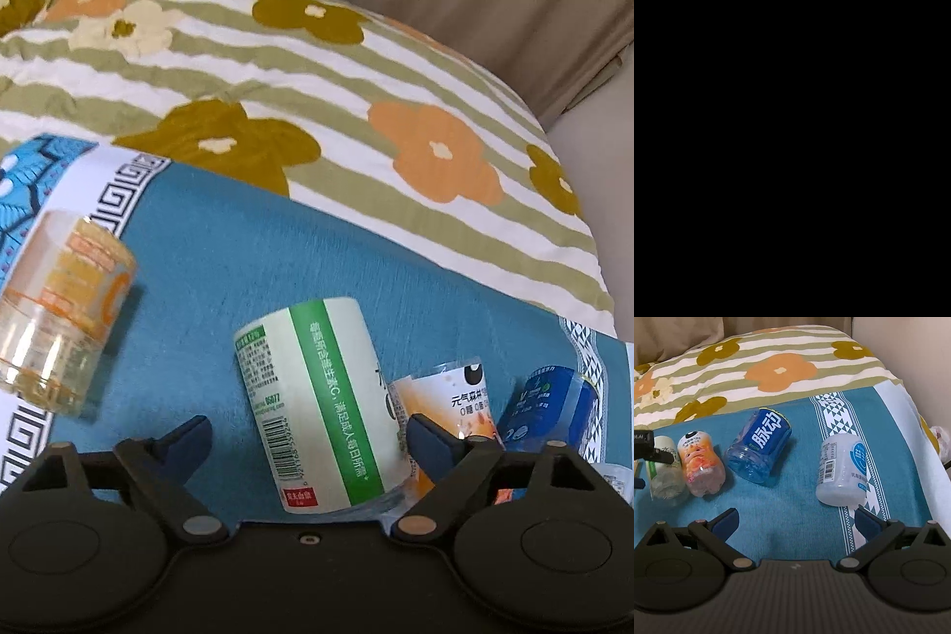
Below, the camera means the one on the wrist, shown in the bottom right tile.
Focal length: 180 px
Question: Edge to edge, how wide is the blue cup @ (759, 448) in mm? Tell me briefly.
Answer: The real-world width of the blue cup @ (759, 448) is close to 58 millimeters.

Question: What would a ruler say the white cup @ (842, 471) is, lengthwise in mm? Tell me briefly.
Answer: The longest visible dimension of the white cup @ (842, 471) is 90 millimeters.

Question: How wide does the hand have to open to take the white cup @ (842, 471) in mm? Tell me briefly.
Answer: In reality, the white cup @ (842, 471) is 55 millimeters wide.

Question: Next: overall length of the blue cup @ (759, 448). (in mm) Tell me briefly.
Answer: The object referred to as the blue cup @ (759, 448) is roughly 103 millimeters long.

